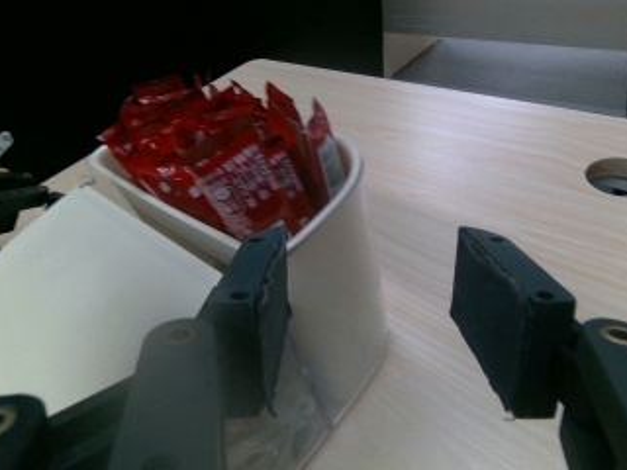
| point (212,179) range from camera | 160mm |
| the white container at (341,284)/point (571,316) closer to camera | Point (571,316) |
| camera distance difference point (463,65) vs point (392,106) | 1509mm |
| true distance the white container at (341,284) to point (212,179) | 69mm |
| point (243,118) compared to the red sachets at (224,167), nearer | The red sachets at (224,167) |
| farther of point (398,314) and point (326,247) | Point (398,314) |
